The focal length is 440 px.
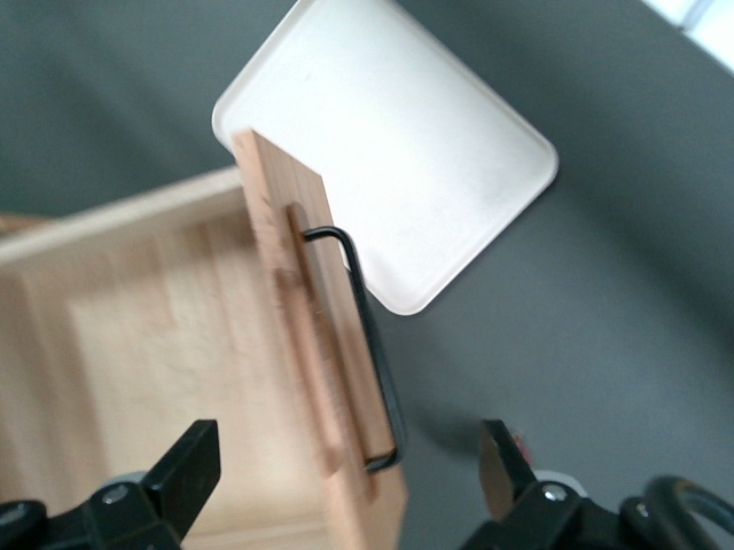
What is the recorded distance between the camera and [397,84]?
0.550 meters

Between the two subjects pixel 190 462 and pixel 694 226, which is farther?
pixel 694 226

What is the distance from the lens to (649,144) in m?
0.498

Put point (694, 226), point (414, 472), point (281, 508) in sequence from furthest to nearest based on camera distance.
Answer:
1. point (414, 472)
2. point (694, 226)
3. point (281, 508)

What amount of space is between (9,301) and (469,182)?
47.1 cm

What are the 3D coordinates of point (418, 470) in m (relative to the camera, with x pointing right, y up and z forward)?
(0.059, -0.252, 0.568)

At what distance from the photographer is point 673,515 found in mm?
84

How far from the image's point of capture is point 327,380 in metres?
0.213

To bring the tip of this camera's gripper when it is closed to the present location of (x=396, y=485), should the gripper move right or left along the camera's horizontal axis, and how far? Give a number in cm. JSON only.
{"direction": "right", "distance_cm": 2.7}

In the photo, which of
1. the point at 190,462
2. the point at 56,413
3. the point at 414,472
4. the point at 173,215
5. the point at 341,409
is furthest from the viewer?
the point at 414,472

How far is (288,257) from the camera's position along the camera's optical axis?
0.220 meters

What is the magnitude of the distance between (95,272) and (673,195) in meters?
0.589

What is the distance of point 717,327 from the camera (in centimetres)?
49.2

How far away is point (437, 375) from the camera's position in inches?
21.95

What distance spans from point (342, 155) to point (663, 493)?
0.526m

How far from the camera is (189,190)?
0.902 feet

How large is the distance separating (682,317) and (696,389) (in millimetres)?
83

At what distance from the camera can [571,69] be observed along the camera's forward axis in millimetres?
511

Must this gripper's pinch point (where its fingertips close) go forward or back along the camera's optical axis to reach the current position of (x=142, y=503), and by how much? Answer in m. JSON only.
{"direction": "back", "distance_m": 0.059}

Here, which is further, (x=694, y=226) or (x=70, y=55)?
(x=70, y=55)

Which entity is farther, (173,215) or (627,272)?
(627,272)

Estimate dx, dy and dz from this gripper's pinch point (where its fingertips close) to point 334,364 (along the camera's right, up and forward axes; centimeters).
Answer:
(-1.0, 0.6, 7.6)

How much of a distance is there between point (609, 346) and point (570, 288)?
0.082 meters

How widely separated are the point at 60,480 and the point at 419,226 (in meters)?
0.434

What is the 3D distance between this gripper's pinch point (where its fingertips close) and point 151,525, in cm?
7.4

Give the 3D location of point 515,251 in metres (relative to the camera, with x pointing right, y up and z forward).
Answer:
(0.172, 0.029, 0.532)

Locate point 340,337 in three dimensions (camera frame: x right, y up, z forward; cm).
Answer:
(-1.9, -3.6, 25.8)
